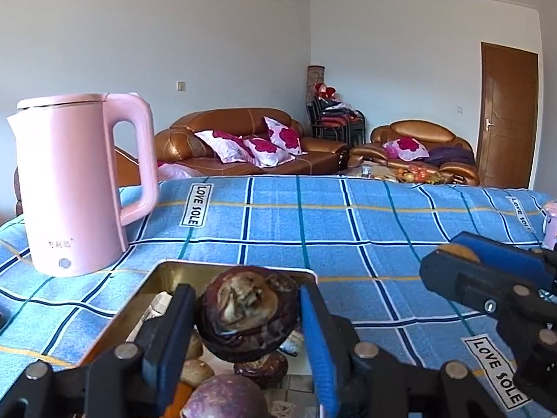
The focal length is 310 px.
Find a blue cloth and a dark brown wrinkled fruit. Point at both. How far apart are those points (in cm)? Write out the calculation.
Blue cloth: pixel (363, 233), depth ≈ 41.0 cm
Dark brown wrinkled fruit: pixel (248, 309), depth ≈ 10.5 cm
Difference across the image ≈ 16.2 cm
Depth difference = 41.0 - 10.5 = 30.5 cm
Straight-line distance = sqrt(difference across the image^2 + depth difference^2) = sqrt(16.2^2 + 30.5^2) = 34.5 cm
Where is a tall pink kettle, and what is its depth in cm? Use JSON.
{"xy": [76, 220], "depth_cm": 32.2}
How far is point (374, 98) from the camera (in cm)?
388.9
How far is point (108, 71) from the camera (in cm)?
207.0
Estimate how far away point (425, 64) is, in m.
3.316
